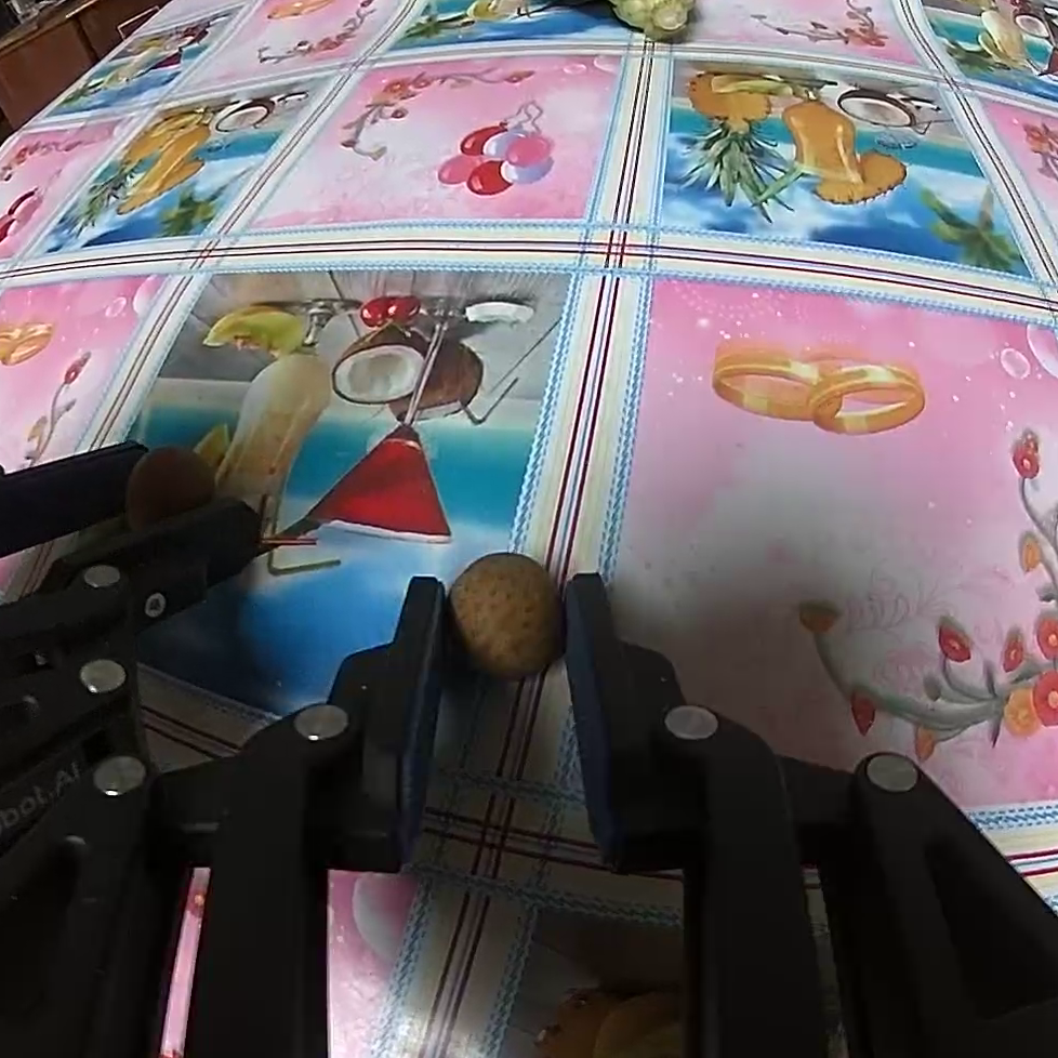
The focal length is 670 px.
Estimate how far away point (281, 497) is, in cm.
15.6
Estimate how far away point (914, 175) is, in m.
0.19
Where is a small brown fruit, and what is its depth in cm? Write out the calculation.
Location: (504, 599)
Edge pixels: (491, 555), (525, 676)
Apparent size = sqrt((525 - 491)^2 + (676 - 555)^2) = 126 px
Real size ≈ 2.2 cm
Distance = focal length * real size / apparent size = 670 * 2.2 / 126 = 11.7 cm
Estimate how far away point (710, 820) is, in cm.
5.9
